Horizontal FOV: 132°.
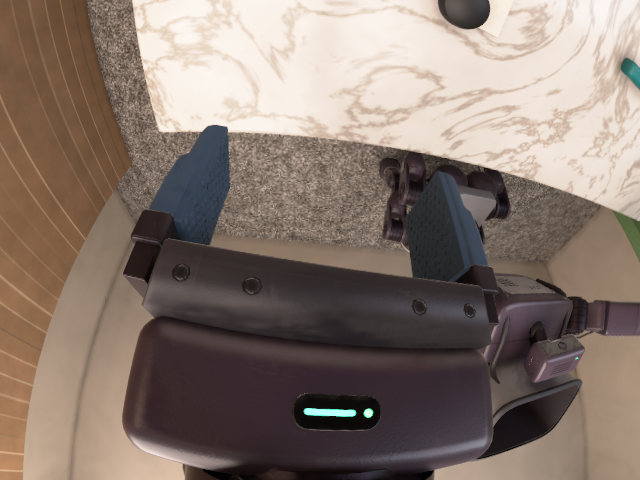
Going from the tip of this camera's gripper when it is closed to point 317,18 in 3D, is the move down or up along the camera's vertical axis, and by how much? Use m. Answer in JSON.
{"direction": "up", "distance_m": 0.326}

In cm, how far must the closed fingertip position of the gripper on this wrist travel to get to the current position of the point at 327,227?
183.9

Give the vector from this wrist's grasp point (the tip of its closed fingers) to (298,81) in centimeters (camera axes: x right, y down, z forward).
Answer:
(-4.3, -25.6, 31.7)

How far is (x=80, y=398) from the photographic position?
3.782 feet

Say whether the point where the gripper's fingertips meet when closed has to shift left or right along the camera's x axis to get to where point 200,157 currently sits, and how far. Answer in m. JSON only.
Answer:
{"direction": "left", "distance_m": 0.048}

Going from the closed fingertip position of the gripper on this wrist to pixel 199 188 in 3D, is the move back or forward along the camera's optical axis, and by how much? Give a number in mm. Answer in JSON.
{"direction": "back", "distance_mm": 40}

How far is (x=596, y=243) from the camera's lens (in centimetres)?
159.2

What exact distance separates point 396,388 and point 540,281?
882mm

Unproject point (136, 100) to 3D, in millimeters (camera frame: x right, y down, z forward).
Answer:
(-990, -753, 1136)

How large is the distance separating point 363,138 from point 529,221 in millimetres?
2017

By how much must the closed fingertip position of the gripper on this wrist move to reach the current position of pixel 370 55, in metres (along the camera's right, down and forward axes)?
(0.082, -0.285, 0.269)

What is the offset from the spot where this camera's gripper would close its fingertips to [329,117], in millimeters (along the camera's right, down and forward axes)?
(14, -208, 377)

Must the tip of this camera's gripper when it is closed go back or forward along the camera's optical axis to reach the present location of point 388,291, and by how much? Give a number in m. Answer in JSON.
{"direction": "back", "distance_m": 0.058}

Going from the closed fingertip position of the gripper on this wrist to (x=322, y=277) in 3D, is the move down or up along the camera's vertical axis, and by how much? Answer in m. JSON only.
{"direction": "down", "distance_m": 0.039}

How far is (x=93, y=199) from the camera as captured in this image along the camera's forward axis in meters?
1.148

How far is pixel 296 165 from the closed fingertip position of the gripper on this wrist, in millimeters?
1461

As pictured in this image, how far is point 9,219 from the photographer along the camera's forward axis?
58.7cm

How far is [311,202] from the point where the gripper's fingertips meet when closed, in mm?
1654

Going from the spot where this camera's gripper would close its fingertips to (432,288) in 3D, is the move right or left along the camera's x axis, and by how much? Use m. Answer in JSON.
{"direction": "right", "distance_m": 0.028}

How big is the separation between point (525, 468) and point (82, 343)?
3247mm
